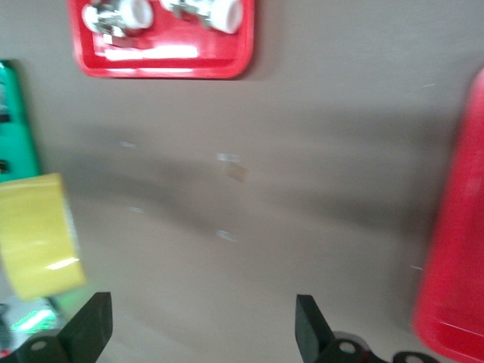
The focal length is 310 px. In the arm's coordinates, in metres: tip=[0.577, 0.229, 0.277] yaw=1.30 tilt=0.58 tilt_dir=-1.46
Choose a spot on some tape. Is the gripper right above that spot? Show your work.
Tape: at (48, 248)
Where the gripper would land: (332, 171)
Gap right in the picture: about -0.214 m
Gap up in the picture: about -0.046 m
Picture right, in the arm's axes = (cos(yaw), sin(yaw)) = (cos(1.30), sin(1.30)) = (0.267, 0.964)
Picture up, in the arm's axes = (-sin(yaw), cos(yaw)) = (-0.964, 0.267)
Move = gap right * picture right + gap up * picture up = -0.214 * (0.267, 0.964) + (-0.046) * (-0.964, 0.267) = (-0.013, -0.219) m
Target = tip + move = (0.577, 0.229) + (-0.013, -0.219) = (0.564, 0.010) m
Distance to move = sqrt((-0.013)^2 + (-0.219)^2) = 0.219 m
Lined up (within 0.02 m)? 0.219 >= 0.02, so no
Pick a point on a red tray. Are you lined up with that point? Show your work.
Red tray: at (175, 48)
Where the gripper would land: (332, 171)
Gap right in the picture: about -0.239 m
Gap up in the picture: about 0.157 m
Picture right, in the arm's axes = (cos(yaw), sin(yaw)) = (cos(1.30), sin(1.30)) = (0.267, 0.964)
Picture up, in the arm's axes = (-sin(yaw), cos(yaw)) = (-0.964, 0.267)
Move = gap right * picture right + gap up * picture up = -0.239 * (0.267, 0.964) + 0.157 * (-0.964, 0.267) = (-0.215, -0.188) m
Target = tip + move = (0.577, 0.229) + (-0.215, -0.188) = (0.362, 0.041) m
Distance to move = sqrt((-0.215)^2 + (-0.188)^2) = 0.286 m
Lined up (within 0.02 m)? 0.286 >= 0.02, so no
